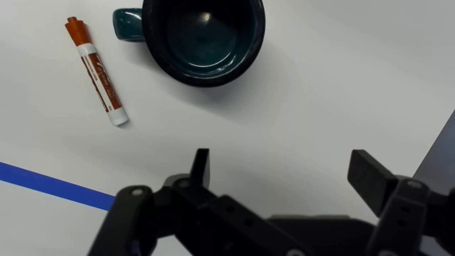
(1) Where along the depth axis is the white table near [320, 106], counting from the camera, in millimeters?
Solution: About 340mm
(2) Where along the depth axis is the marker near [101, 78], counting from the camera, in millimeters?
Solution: About 286mm
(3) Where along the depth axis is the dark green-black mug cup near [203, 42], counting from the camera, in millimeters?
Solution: About 284mm
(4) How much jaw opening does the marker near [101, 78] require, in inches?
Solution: About 0.7in
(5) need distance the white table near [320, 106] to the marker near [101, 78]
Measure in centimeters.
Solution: About 26.6cm
